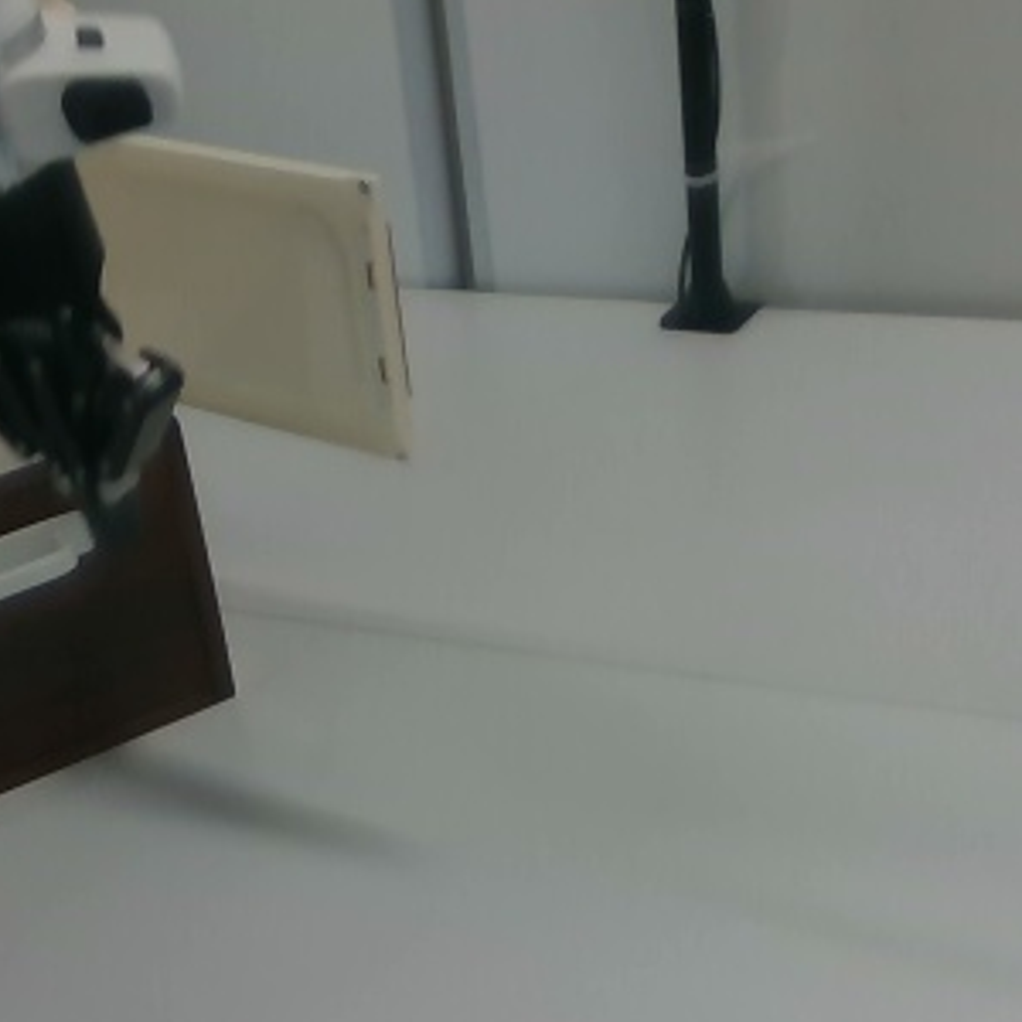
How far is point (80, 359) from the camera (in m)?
0.834
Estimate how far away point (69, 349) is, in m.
0.834
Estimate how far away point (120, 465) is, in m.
0.864
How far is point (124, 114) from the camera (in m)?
0.776
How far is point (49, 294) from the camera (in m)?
0.811
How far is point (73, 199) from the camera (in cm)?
80.8
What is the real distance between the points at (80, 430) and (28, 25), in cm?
16.8
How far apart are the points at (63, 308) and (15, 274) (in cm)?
2.4
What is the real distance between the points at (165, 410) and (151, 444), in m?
0.026
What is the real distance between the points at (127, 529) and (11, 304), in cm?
12.7
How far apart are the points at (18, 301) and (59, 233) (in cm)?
3.1
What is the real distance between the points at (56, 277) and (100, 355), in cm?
3.7
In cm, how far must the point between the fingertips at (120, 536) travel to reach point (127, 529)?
2.0
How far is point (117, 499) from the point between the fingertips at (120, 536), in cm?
3.1
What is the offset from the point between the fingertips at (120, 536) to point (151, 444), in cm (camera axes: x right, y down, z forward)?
1.9, -3.4, -4.5
